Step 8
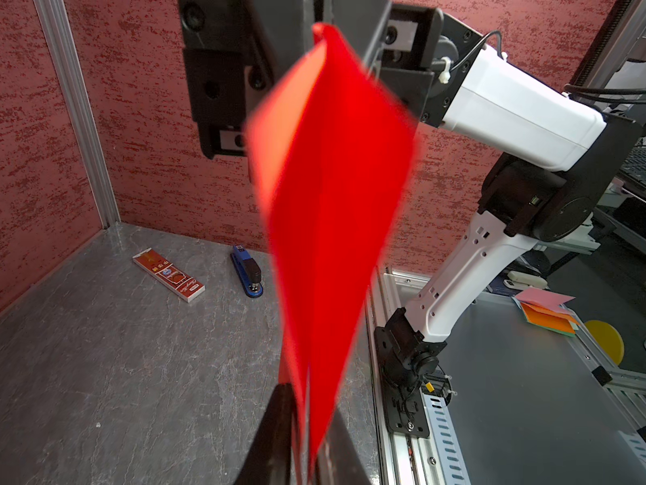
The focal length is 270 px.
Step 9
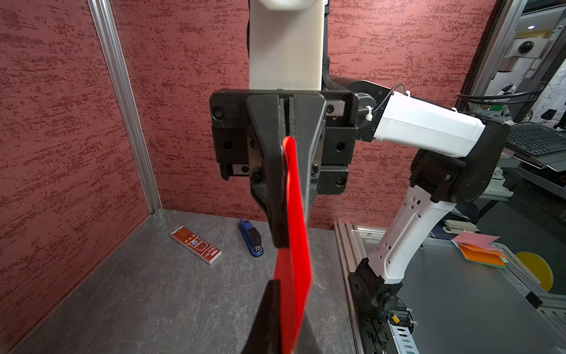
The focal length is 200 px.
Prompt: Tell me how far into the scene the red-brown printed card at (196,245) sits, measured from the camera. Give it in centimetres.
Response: Roughly 64.6 centimetres from the viewpoint.

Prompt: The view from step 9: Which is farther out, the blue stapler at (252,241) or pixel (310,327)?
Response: I'd go with the blue stapler at (252,241).

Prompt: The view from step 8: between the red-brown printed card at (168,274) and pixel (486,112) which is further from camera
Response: It's the red-brown printed card at (168,274).

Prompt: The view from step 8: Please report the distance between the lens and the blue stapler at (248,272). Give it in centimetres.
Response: The blue stapler at (248,272) sits about 62.8 centimetres away.

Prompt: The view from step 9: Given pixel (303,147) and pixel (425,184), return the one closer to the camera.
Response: Pixel (303,147), by the look of it.

